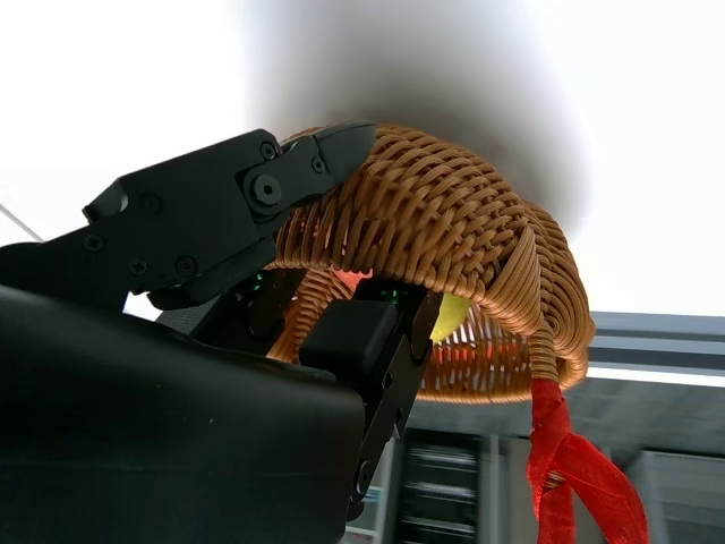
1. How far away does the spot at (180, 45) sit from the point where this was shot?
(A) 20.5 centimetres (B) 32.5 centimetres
A
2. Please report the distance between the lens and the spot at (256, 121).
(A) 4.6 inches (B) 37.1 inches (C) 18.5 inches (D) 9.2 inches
D
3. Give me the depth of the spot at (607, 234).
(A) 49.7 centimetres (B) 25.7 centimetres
B
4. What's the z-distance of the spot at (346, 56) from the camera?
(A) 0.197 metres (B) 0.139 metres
A
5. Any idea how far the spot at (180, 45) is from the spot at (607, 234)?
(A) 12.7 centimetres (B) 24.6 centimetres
B
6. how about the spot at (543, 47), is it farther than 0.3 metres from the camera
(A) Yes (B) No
B
